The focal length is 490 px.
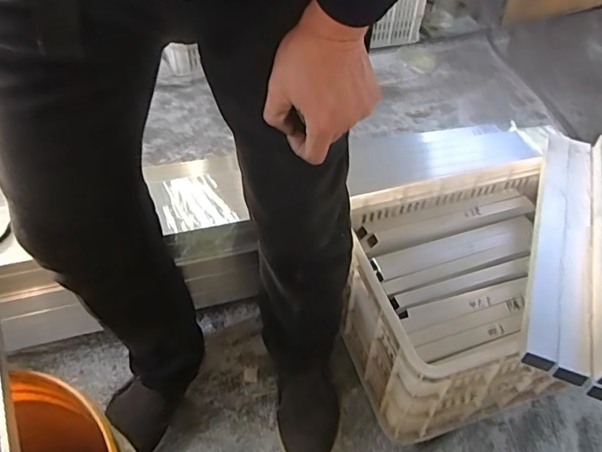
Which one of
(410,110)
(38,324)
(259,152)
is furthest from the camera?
(410,110)

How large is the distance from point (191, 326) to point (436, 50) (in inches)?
53.43

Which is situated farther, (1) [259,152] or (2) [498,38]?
(2) [498,38]

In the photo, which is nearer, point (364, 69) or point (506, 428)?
point (364, 69)

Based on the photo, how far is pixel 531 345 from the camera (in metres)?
0.646

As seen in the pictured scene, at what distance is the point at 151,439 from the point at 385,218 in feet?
1.802

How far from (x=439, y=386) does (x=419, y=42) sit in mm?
1359

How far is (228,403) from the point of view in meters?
0.881

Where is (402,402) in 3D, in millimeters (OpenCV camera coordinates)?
(154, 266, 756)

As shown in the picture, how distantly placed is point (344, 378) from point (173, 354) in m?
0.334

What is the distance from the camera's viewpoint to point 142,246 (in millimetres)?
631

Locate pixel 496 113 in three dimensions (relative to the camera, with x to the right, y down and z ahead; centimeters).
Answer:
(58.2, -33.8, 144.5)

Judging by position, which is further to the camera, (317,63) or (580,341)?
(580,341)

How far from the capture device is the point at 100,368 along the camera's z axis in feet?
2.985

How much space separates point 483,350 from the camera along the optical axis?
0.677 m

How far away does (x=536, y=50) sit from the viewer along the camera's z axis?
1726mm

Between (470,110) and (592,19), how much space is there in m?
0.865

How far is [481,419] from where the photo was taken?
874mm

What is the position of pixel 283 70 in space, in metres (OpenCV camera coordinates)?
(-0.016, -0.141, 0.438)

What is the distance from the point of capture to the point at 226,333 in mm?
959

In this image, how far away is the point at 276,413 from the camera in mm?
867

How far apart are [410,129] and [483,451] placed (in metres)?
0.865

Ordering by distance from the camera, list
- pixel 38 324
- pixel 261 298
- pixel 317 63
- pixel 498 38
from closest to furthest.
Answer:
pixel 317 63
pixel 261 298
pixel 38 324
pixel 498 38
